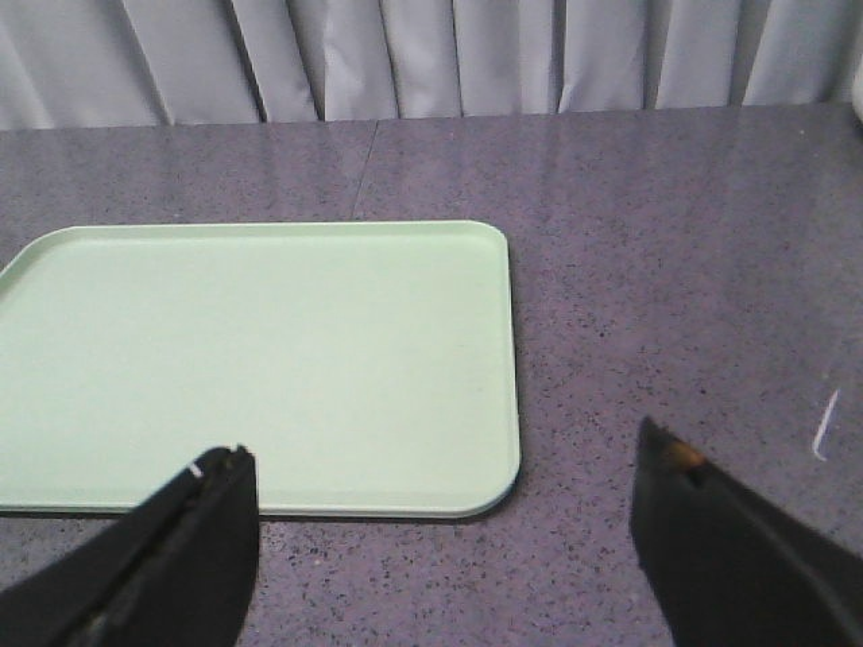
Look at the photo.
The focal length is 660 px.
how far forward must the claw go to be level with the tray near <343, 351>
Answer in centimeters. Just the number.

28.9

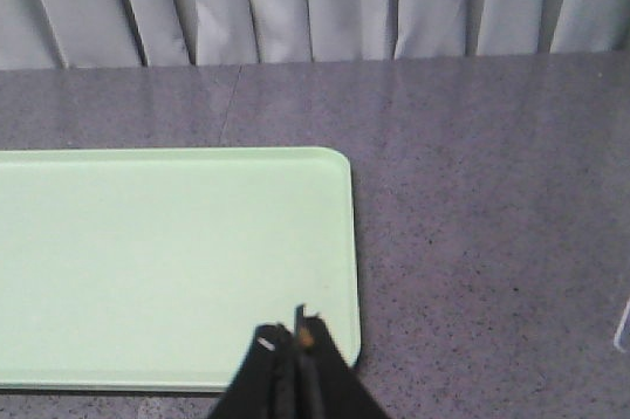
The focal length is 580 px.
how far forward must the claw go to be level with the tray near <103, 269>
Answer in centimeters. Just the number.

28.4

